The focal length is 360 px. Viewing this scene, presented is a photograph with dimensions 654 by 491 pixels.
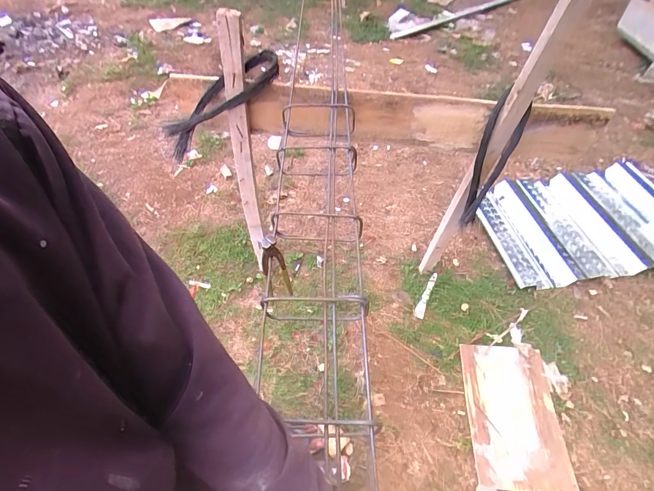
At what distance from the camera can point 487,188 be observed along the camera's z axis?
108.7 cm

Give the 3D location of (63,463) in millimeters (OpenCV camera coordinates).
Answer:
(-152, 126, 205)

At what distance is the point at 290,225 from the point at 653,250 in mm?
1796

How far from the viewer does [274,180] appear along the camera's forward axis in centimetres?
192.9

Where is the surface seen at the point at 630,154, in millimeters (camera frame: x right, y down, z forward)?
(1796, -537, 2105)

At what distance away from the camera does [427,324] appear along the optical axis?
1479mm

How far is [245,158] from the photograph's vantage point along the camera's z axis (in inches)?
46.14

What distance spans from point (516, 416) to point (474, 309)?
417 mm

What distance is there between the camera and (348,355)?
1365 mm

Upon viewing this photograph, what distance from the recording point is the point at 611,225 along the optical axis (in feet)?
6.002

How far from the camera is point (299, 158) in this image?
202.0 cm

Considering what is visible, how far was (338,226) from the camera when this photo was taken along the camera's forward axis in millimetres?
1741

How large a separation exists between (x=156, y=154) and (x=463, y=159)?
68.71 inches

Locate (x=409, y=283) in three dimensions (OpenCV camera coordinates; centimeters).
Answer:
(36.6, 16.7, 157.4)

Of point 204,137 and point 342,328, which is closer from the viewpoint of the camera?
point 342,328

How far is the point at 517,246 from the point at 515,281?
0.292 meters

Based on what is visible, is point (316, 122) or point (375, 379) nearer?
point (316, 122)

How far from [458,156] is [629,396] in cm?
133.9

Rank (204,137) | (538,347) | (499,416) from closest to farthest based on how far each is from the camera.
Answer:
1. (499,416)
2. (538,347)
3. (204,137)

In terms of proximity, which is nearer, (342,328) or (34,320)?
(34,320)

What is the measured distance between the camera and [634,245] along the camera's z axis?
5.830 feet

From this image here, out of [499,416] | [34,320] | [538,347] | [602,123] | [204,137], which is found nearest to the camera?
[34,320]

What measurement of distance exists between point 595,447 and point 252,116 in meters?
1.554
